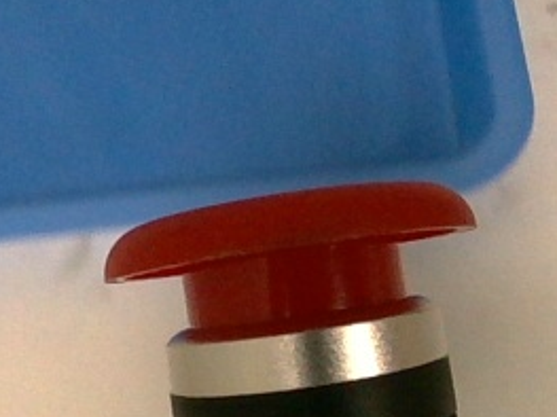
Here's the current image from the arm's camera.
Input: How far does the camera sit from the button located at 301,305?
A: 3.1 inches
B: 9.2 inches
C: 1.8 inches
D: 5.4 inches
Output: A
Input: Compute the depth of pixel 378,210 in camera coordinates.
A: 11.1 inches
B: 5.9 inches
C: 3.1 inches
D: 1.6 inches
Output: C
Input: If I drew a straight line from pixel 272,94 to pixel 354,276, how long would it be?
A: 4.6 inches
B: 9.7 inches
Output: B
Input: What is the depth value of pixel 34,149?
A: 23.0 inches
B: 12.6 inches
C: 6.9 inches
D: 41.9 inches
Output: B
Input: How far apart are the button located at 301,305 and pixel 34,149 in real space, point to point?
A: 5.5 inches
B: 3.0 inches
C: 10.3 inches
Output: C
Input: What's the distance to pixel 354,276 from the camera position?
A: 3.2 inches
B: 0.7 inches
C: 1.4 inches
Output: A
